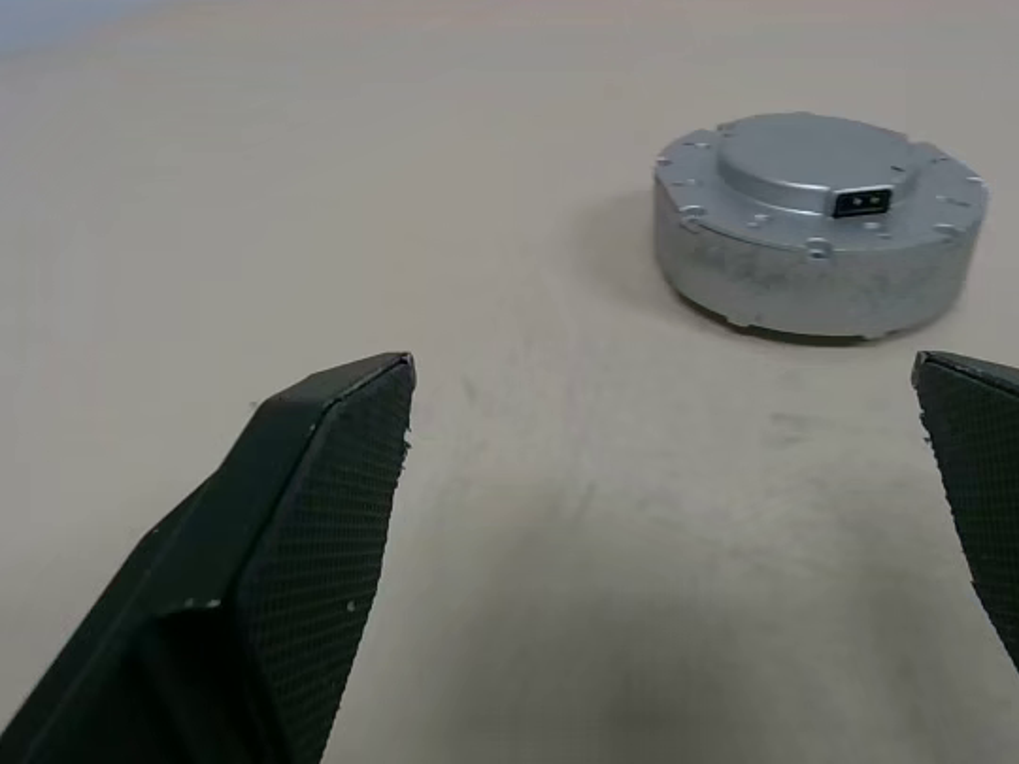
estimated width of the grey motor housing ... 3.2 inches
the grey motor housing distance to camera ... 7.1 inches
